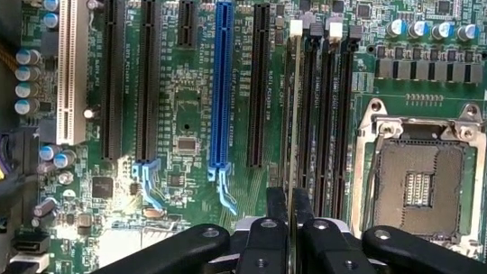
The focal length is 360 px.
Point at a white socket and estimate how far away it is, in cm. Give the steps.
Position in the image: (72, 62)
Edge pixels: (58, 63), (88, 64)
Span in the image = √((88 - 58)² + (64 - 63)²) = 30 px
Actual span ≈ 1.5 cm
Distance = focal length × actual span / span in the image = 360 × 1.5 / 30 = 18.0 cm
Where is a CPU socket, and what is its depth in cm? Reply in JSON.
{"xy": [419, 184], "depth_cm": 20.2}
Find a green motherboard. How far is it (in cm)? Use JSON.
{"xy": [187, 121], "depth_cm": 20.0}
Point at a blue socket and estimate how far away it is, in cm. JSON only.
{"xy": [221, 85], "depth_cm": 19.0}
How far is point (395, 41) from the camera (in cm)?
19.9
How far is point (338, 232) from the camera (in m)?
0.107
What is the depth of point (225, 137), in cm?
19.2
